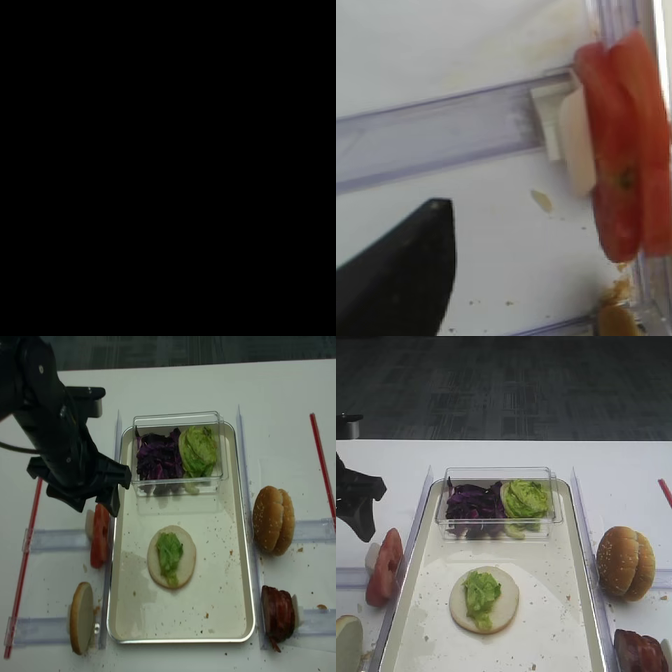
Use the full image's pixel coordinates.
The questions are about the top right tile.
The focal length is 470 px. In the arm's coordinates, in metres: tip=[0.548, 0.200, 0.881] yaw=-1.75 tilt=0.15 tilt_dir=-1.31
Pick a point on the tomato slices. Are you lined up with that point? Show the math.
Tomato slices: pixel (628, 145)
Spot straight below the gripper: (545, 147)
Gap right in the image ≈ 0.029 m
Gap up in the image ≈ 0.004 m
Image right, in the arm's axes = (cos(yaw), sin(yaw)) = (cos(-1.75), sin(-1.75)) = (-0.178, -0.984)
Image up, in the arm's axes = (-sin(yaw), cos(yaw)) = (0.984, -0.178)
Move = gap right × image right + gap up × image up = 0.029 × (-0.178, -0.984) + 0.004 × (0.984, -0.178) = (-0.001, -0.029) m
Goal = tip + move = (0.548, 0.200) + (-0.001, -0.029) = (0.547, 0.171) m
Length of the move = √((-0.001)² + (-0.029)²) = 0.029 m
Lined up (within 0.02 m)? 0.029 ≥ 0.02, so no
